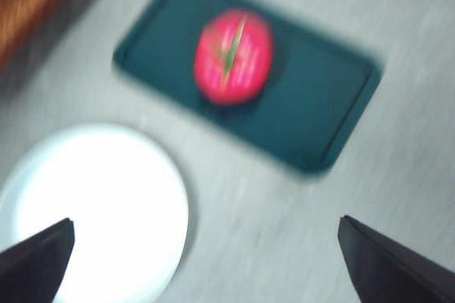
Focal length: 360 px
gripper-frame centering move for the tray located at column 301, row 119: right: 0.10 m, down: 0.04 m
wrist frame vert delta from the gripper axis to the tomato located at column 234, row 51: up: 0.03 m
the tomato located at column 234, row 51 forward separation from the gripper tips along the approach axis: 0.23 m
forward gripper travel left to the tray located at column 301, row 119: 0.26 m
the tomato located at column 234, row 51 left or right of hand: right
